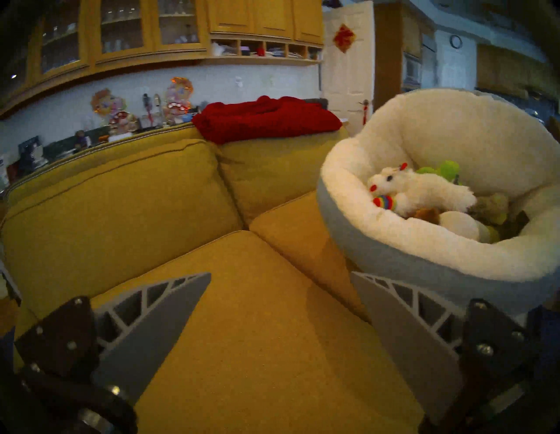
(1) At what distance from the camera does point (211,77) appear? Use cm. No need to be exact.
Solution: 181 cm
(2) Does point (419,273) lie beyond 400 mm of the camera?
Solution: Nope
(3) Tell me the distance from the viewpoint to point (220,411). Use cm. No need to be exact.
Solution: 21 cm
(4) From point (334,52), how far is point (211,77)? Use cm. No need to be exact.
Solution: 153 cm
